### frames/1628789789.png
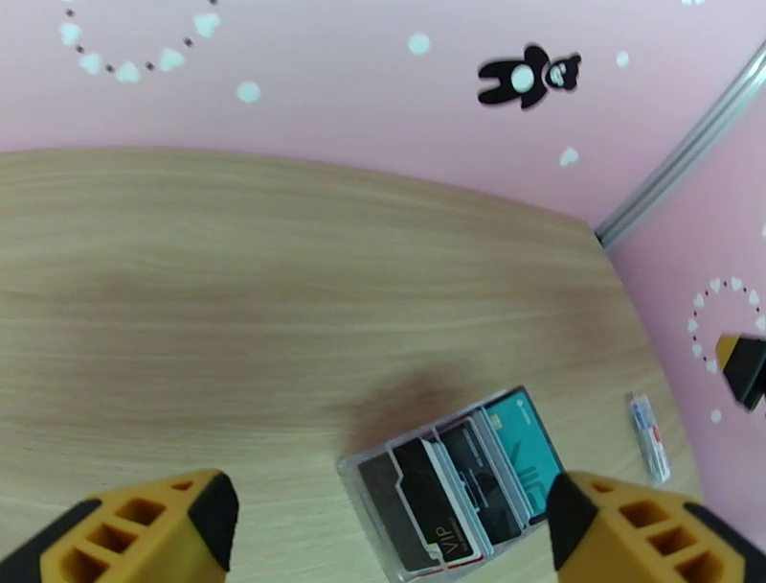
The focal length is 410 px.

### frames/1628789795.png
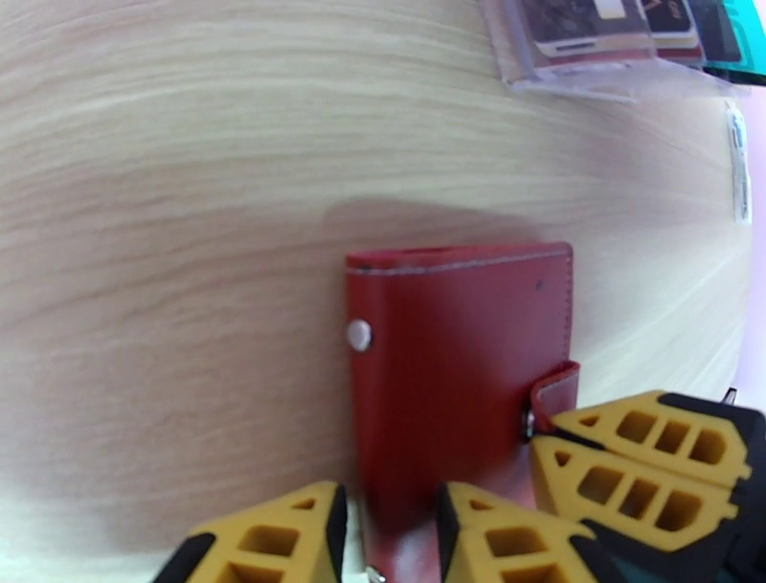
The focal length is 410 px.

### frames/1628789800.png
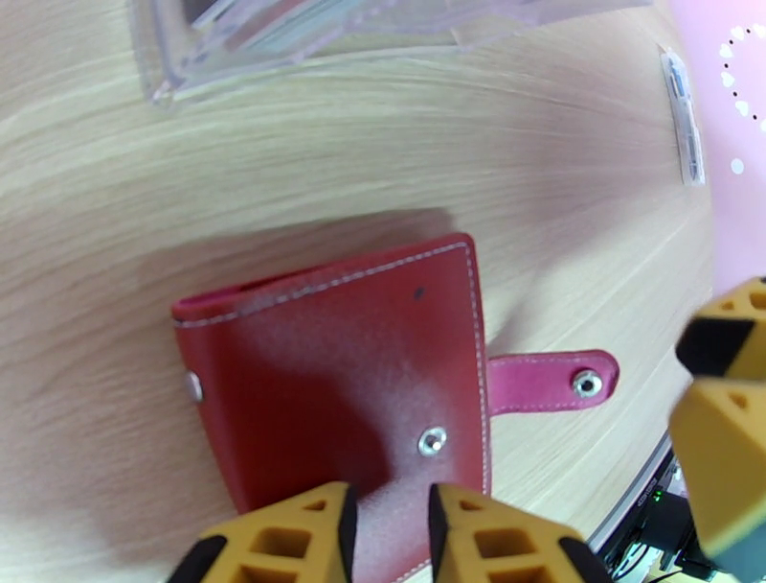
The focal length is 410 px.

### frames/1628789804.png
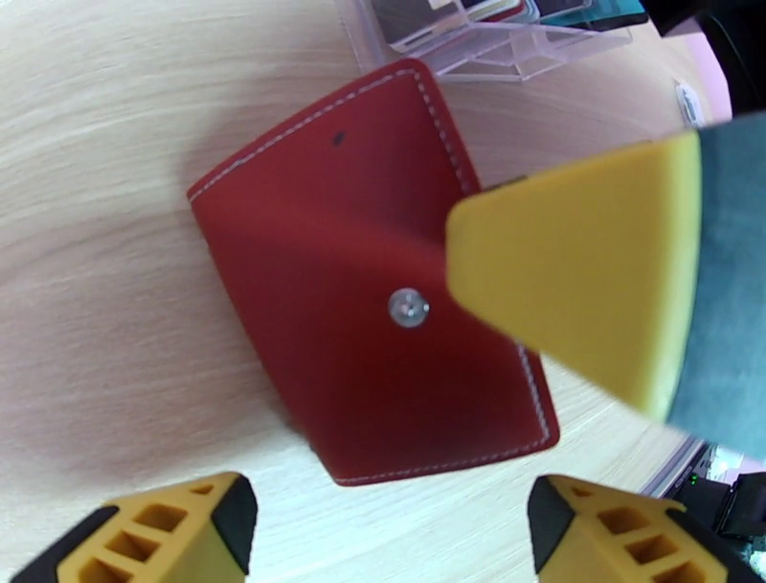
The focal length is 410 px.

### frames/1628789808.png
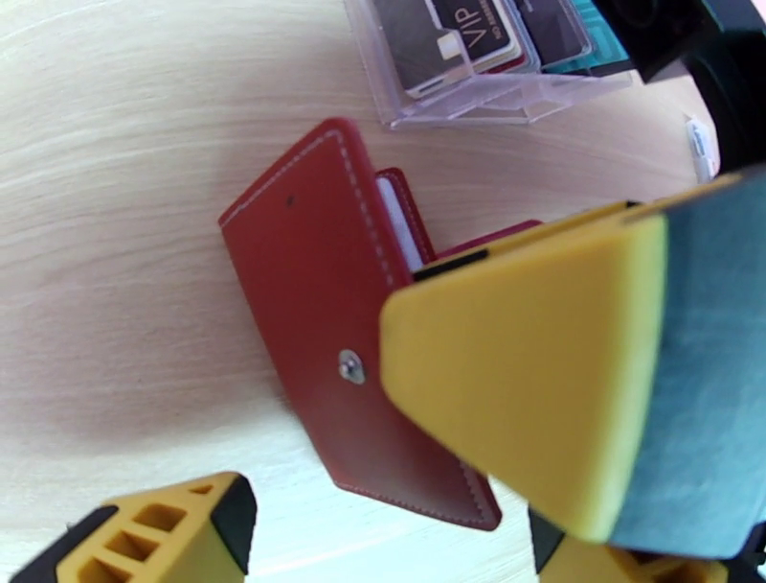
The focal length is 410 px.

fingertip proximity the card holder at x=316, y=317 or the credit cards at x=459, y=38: card holder
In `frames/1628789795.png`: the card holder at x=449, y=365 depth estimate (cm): 9
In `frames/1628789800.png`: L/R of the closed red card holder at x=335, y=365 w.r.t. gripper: left
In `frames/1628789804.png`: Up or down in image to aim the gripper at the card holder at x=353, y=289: up
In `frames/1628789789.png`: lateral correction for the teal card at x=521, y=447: right
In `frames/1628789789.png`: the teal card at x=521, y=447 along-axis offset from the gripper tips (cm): 12
